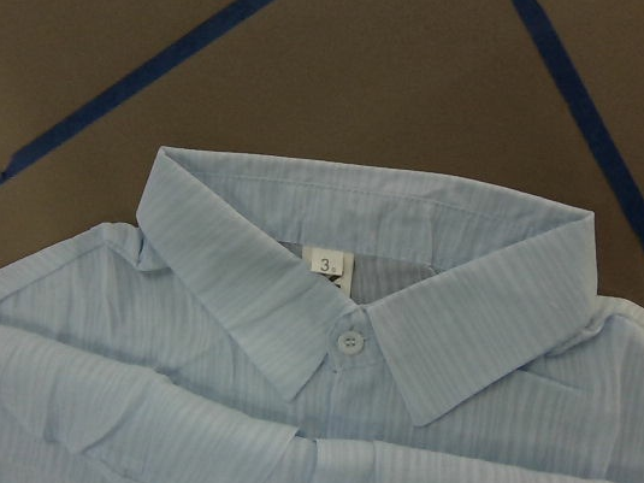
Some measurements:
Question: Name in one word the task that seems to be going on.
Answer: Folding

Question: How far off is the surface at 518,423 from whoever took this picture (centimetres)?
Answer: 24.5

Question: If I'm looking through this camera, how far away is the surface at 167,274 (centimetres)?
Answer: 28.0

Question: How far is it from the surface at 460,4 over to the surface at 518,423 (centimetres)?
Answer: 18.7

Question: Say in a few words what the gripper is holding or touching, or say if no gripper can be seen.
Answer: No gripper visible

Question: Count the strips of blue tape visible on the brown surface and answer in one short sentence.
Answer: There are two strips of blue tape.

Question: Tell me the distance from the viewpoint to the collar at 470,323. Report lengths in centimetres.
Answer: 23.9

